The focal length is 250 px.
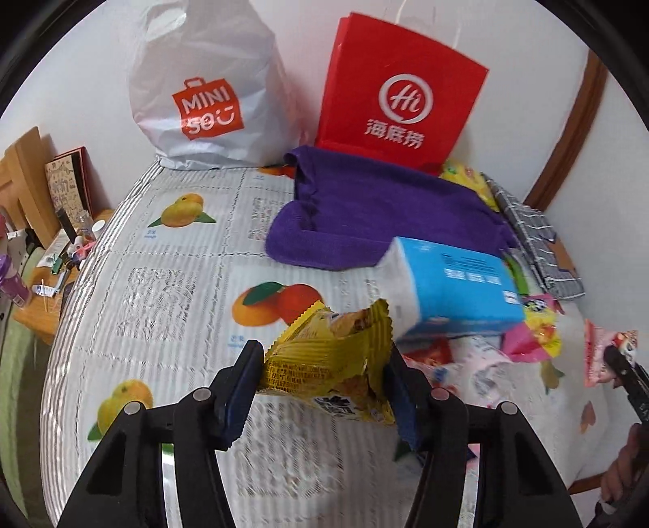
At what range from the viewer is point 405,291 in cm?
19.6

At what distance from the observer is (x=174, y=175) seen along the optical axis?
312mm

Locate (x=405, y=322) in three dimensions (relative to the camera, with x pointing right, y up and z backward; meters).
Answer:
(0.069, -0.032, -0.192)

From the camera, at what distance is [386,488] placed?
0.443 ft

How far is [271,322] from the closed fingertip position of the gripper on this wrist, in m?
0.088

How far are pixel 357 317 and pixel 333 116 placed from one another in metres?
0.340

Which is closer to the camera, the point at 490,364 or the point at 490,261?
the point at 490,364

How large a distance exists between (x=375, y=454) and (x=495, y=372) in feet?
0.554

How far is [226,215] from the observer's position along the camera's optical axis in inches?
10.79

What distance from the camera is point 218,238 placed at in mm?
252

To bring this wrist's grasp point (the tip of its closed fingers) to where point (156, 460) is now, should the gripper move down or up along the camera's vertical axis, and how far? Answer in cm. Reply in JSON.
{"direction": "down", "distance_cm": 2.0}

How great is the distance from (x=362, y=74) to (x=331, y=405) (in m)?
0.380

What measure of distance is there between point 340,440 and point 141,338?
0.600ft

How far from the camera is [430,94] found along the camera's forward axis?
267 mm

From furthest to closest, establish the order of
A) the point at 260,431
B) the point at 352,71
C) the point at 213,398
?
the point at 352,71
the point at 260,431
the point at 213,398

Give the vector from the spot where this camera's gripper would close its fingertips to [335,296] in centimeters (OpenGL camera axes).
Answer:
(1.5, 2.1, -10.6)

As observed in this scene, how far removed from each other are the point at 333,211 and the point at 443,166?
0.273m

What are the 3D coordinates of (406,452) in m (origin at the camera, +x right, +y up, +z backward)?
(0.068, -0.133, -0.153)

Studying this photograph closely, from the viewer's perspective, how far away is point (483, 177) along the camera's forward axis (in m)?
0.481

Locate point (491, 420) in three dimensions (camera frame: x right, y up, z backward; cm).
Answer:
(5.6, -4.5, -5.8)

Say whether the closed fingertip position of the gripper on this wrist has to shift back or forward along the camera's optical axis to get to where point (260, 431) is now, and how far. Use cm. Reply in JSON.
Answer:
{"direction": "forward", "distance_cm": 2.2}

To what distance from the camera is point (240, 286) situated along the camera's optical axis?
222 millimetres

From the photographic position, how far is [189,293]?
0.207 meters

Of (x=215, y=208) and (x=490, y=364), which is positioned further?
(x=215, y=208)

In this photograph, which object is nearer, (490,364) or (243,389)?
(243,389)

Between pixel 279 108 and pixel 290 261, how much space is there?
220 mm

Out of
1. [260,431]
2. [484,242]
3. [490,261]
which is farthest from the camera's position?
[484,242]
